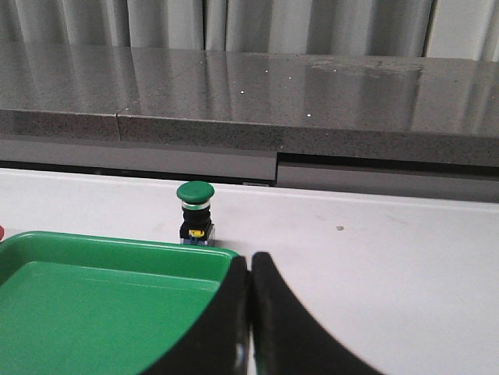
From the fingertips, the distance to the green tray at (101, 305) comes to 11.1 inches.
